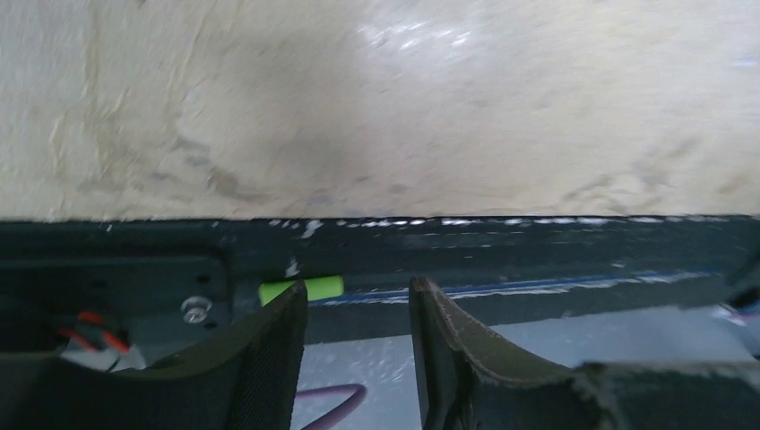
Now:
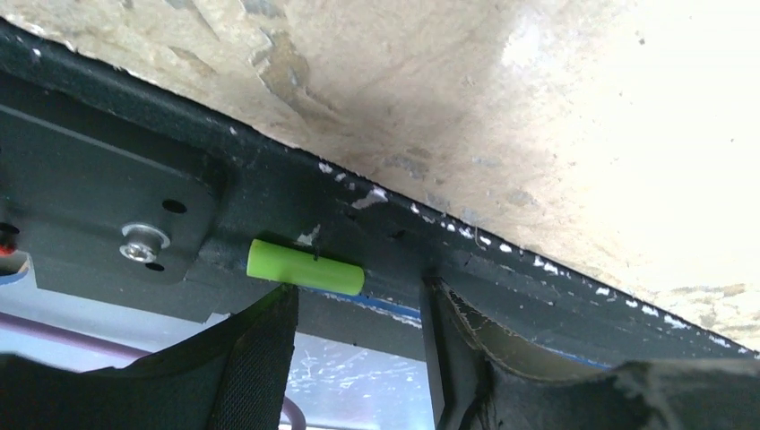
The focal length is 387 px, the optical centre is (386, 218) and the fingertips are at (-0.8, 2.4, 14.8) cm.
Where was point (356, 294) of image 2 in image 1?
[342, 294]
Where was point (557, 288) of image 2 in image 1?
[482, 233]
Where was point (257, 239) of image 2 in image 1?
[263, 283]
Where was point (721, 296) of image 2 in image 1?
[603, 188]
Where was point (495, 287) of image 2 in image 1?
[435, 251]
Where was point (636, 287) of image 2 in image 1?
[534, 208]
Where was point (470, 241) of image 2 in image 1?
[389, 227]
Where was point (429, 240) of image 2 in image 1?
[365, 238]
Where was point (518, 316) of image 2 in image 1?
[475, 265]
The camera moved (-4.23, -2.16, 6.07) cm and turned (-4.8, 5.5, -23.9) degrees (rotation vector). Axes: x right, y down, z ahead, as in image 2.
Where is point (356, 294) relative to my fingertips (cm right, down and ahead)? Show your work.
Match in image 1: (342, 294)
Lens distortion: small
With the camera's turn undone = (342, 294) rotated by (4.8, -5.5, 23.9) degrees = (285, 231)
Disparity in x = 285 - 356 = -71 px
Pixels from centre = 285 - 386 = -101 px
Depth = (focal length * move right - pixels from centre * move ahead) / disparity = (387 * (-4.23) - (-101) * 6.07) / (-71) = (-1637.01 - (-613.07)) / (-71) = -1023.94 / (-71) = 14.4 cm
Right of the camera = (x - centre x) * depth / focal length = (356 - 386) * 14.4 / 387 = -1.1 cm
Down from the camera = (y - centre y) * depth / focal length = (294 - 218) * 14.4 / 387 = 2.8 cm
From the fingertips = (right, down, depth) - fingertips = (-1.1, 2.8, 14.4) - (-0.8, 2.4, 14.8) = (-0.3, 0.4, -0.4) cm
Between the fingers? yes
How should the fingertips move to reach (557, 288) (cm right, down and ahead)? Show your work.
Match in image 1: (482, 233)
Lens distortion: small
With the camera's turn undone = (482, 233) rotated by (4.8, -5.5, 23.9) degrees = (437, 231)
Disparity in x = 437 - 557 = -120 px
Pixels from centre = 437 - 386 = 51 px
Depth = (focal length * move right - pixels from centre * move ahead) / disparity = (387 * (-4.23) - 51 * 6.07) / (-120) = (-1637.01 - 309.57) / (-120) = -1946.58 / (-120) = 16.2 cm
Right of the camera ~ 7.3 cm
Down from the camera ~ 3.0 cm
From the fingertips = (right, down, depth) - fingertips = (7.3, 3.0, 16.2) - (-0.8, 2.4, 14.8) = (8.1, 0.6, 1.4) cm
Between the fingers? no
